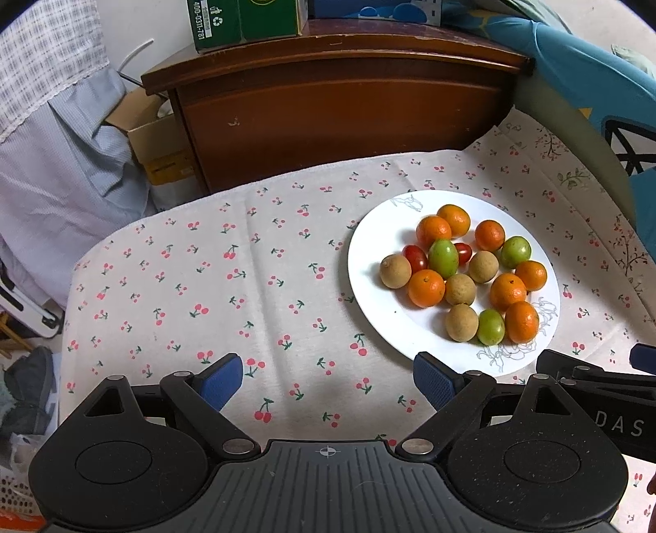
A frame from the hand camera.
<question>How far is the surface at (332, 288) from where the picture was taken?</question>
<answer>Approximately 0.259 meters</answer>
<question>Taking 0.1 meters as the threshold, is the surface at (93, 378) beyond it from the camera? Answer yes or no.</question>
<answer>Yes</answer>
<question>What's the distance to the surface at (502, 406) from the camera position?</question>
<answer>Approximately 0.082 meters</answer>
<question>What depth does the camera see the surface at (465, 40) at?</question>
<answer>Approximately 0.265 meters</answer>
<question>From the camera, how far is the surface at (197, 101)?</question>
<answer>Approximately 0.289 meters</answer>
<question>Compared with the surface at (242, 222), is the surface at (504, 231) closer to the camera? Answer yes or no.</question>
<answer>Yes</answer>
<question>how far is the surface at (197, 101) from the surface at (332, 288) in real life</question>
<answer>Approximately 0.271 meters</answer>
